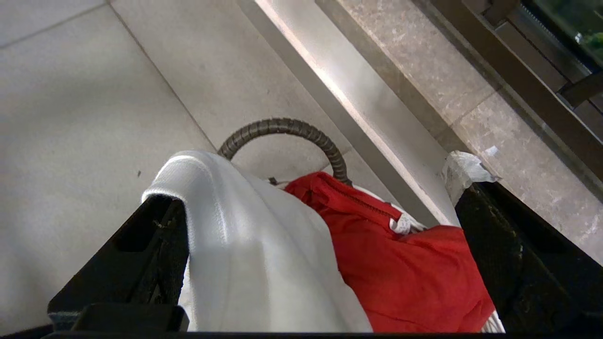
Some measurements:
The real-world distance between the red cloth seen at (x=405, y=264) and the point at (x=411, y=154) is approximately 333mm.
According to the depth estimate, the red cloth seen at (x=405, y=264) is 232mm from the camera.
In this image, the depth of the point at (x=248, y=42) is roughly 701mm.
